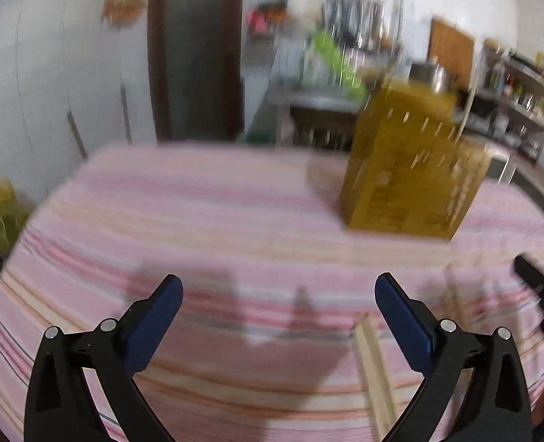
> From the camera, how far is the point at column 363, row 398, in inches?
4.7in
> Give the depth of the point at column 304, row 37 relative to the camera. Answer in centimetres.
104.0cm
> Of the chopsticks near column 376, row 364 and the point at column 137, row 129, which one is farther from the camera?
The point at column 137, row 129
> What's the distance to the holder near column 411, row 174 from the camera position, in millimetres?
195mm
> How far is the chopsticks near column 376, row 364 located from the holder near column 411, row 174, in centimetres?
17.2cm
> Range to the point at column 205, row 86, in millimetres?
1281mm
